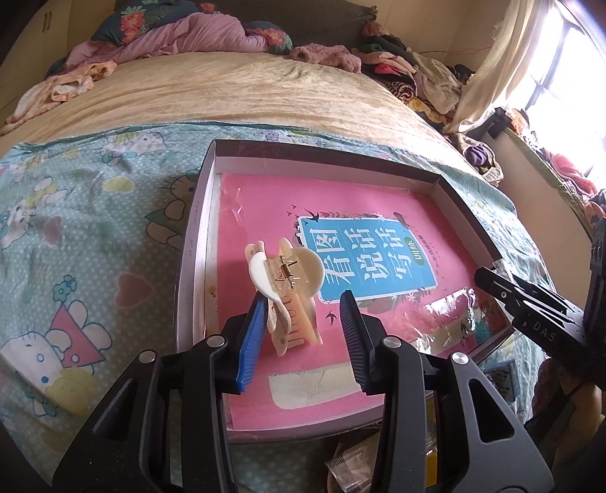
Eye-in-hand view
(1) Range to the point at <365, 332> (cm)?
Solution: Around 8.2 cm.
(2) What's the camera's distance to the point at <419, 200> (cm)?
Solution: Depth: 28.1 cm.
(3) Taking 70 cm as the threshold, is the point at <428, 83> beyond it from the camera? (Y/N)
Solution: Y
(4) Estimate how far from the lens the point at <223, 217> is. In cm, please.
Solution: Estimated at 18.2 cm.
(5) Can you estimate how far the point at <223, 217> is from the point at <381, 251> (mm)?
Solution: ~137 mm
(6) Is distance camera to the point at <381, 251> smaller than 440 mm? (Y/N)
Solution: Y
